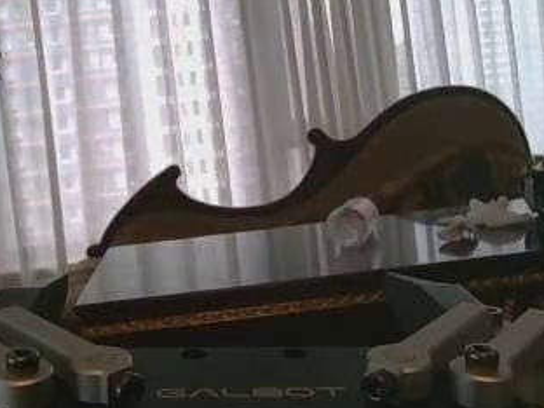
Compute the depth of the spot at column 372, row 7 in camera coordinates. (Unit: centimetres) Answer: 322.3 centimetres
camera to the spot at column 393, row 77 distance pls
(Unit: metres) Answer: 3.266 metres
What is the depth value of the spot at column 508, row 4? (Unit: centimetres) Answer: 331.8 centimetres
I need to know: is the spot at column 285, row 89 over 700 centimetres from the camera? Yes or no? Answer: No
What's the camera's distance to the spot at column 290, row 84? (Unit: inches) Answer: 124.7 inches
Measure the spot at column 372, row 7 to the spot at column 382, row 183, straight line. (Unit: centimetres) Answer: 110.0 centimetres
